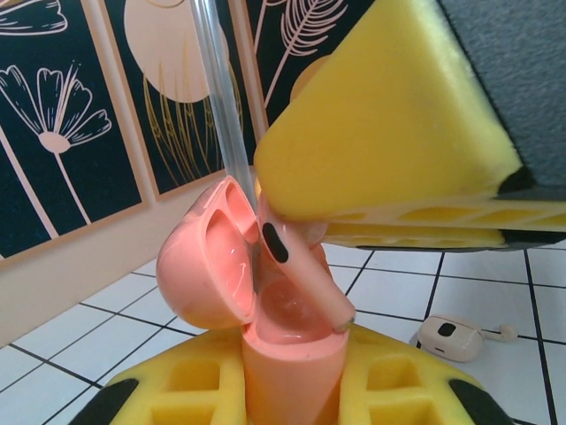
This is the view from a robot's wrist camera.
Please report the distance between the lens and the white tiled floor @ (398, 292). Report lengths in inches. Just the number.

17.0

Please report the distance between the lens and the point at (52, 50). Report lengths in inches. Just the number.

20.3

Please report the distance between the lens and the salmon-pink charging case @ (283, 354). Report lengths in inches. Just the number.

2.4

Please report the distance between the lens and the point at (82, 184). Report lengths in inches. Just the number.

21.9

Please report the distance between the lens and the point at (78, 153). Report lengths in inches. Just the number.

21.7

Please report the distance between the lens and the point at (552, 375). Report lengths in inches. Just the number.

11.2

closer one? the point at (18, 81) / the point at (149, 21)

point at (18, 81)

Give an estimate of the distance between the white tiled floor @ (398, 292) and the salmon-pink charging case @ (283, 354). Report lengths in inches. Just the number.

15.9

